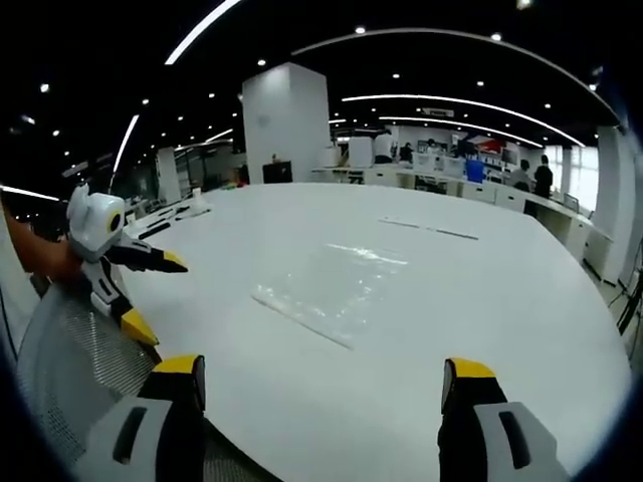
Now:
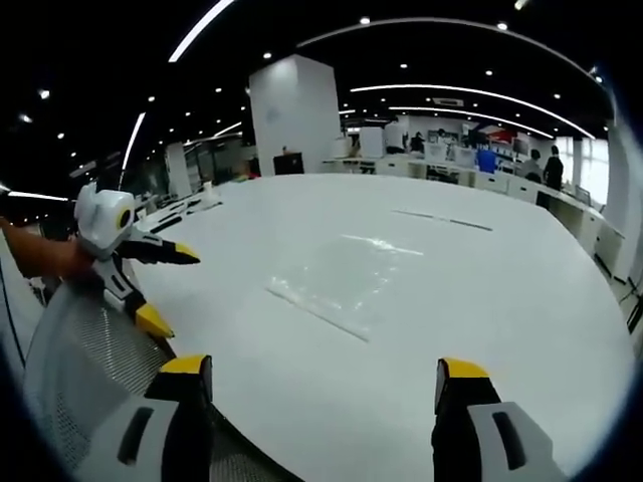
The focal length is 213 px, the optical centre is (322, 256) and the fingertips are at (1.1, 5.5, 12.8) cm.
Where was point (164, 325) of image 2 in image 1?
[149, 332]
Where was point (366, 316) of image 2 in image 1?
[349, 324]
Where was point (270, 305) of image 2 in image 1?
[256, 313]
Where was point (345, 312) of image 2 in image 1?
[329, 320]
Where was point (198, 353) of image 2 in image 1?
[191, 353]
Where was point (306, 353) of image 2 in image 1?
[291, 360]
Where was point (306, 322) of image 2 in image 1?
[291, 330]
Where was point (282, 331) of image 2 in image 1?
[267, 338]
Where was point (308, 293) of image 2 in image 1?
[292, 301]
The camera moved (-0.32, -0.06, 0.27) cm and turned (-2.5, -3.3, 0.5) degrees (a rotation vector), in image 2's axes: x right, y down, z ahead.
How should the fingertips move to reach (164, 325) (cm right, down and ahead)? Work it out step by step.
In image 1: (149, 332)
Lens distortion: too large to triangulate
Depth ≈ 17.1 cm
Right of the camera ≈ -16.8 cm
Down from the camera ≈ 7.4 cm
Offset = (right, down, depth) − fingertips = (-16.8, 7.4, 17.1) − (1.1, 5.5, 12.8) = (-17.9, 1.9, 4.3) cm
Between the fingers? no
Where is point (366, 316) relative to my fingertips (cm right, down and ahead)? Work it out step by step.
In image 1: (349, 324)
Lens distortion: small
With the camera's turn undone = (349, 324) rotated by (2.5, 3.3, -0.5) degrees = (362, 314)
Shift in x = 362 − 366 = -4 px, too small to triangulate
Depth ≈ 24.1 cm
Right of the camera ≈ 5.2 cm
Down from the camera ≈ 7.1 cm
Offset = (right, down, depth) − fingertips = (5.2, 7.1, 24.1) − (1.1, 5.5, 12.8) = (4.1, 1.6, 11.3) cm
Between the fingers? no
